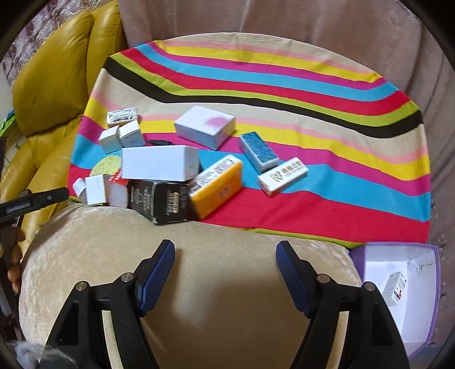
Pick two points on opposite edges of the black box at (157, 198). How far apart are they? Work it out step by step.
Actual size ~ 3.9 cm
Edges: (156, 224), (159, 181)
Apparent size = sqrt((159 - 156)**2 + (224 - 181)**2) = 43 px
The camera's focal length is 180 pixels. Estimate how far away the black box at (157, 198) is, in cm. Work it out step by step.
Depth = focal length * actual size / apparent size = 180 * 3.9 / 43 = 16.3 cm
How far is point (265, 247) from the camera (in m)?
0.139
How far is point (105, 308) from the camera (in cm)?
5.5
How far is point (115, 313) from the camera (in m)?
0.046
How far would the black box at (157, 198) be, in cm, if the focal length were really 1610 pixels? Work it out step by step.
Depth = focal length * actual size / apparent size = 1610 * 3.9 / 43 = 146.0 cm
